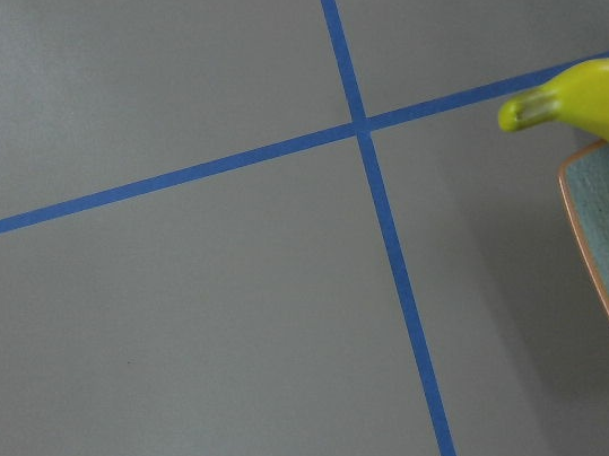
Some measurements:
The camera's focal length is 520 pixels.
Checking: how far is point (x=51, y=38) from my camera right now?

about 398 mm

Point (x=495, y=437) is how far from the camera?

about 360 mm

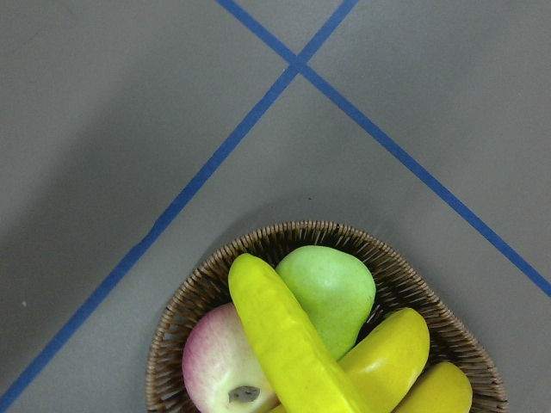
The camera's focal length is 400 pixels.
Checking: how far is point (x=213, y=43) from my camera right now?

about 330 mm

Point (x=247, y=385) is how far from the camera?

about 257 mm

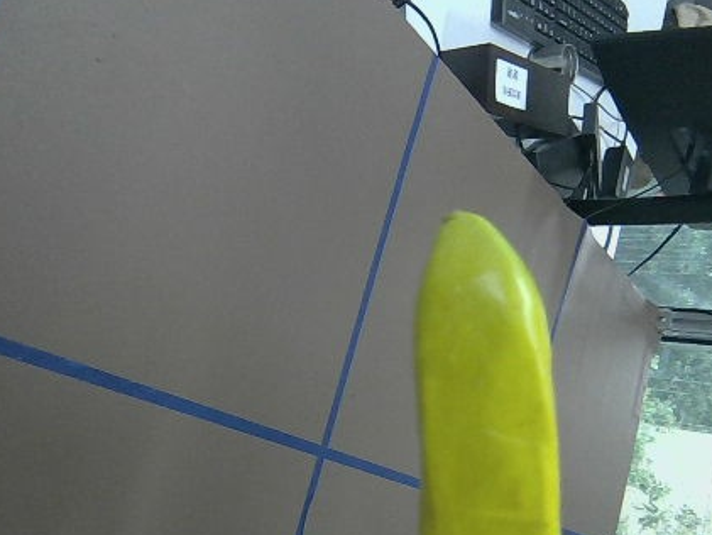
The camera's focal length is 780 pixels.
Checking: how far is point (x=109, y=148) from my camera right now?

about 497 mm

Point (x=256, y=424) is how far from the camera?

about 617 mm

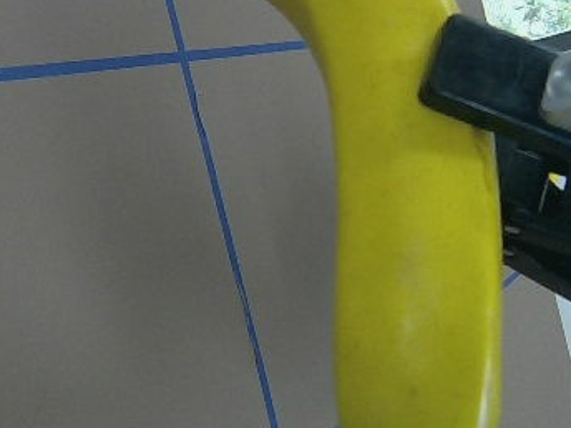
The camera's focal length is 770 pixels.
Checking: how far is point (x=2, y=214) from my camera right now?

about 521 mm

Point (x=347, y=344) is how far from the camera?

about 173 mm

